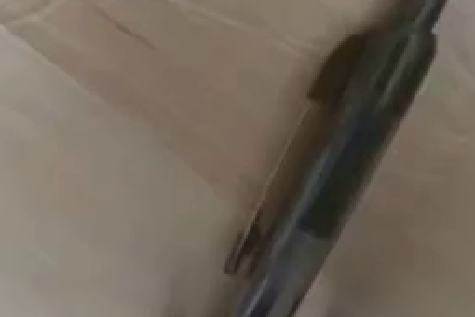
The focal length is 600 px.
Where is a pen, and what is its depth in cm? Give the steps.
Location: (328, 178)
Edge pixels: (257, 211), (330, 249)
Size in pixels = sqrt((330 - 257)**2 + (249 - 211)**2) = 82 px
Actual size ~ 1.3 cm
Distance = focal length * actual size / size in pixels = 600 * 1.3 / 82 = 9.5 cm
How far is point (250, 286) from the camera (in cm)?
10.0
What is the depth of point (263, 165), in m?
0.094
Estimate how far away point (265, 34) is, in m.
0.087
